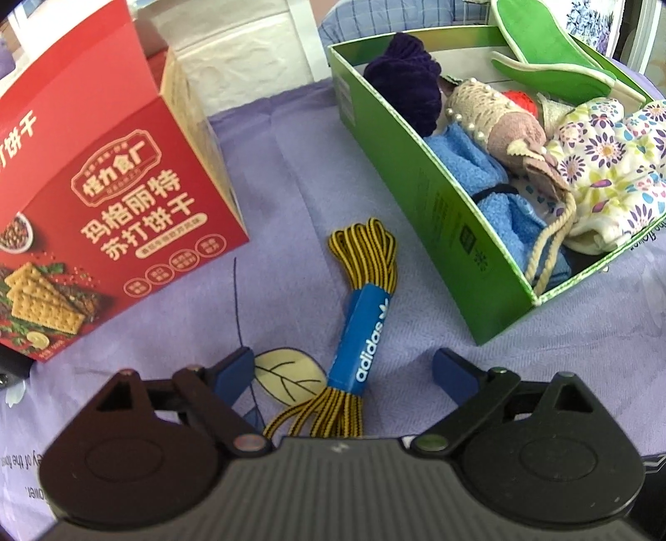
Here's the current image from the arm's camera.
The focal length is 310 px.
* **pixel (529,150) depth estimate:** 135 mm
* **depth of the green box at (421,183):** 141 mm
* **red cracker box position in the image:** (108,200)
